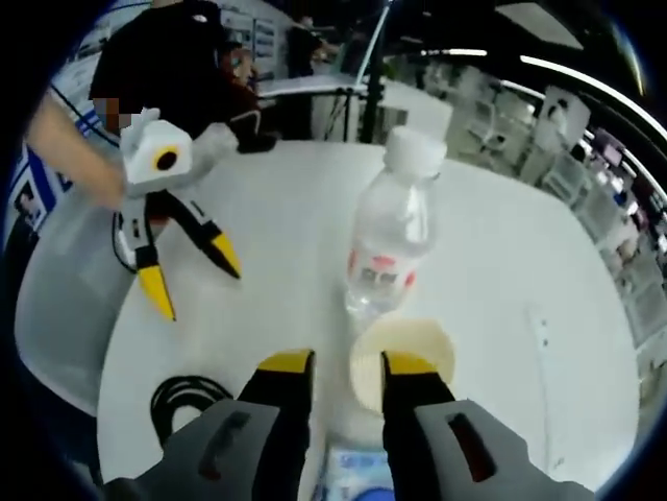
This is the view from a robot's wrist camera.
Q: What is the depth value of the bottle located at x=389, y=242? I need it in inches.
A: 5.1 inches
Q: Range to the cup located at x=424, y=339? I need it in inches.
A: 5.2 inches
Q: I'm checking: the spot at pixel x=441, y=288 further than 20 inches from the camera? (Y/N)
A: N
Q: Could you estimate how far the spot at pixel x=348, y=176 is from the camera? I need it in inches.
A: 15.7 inches
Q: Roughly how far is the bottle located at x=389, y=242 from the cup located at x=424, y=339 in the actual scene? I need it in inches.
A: 2.7 inches
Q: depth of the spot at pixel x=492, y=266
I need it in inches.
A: 11.1 inches
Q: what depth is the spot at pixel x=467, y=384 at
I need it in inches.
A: 6.8 inches
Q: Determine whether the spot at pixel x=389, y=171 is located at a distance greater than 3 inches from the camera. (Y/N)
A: Y
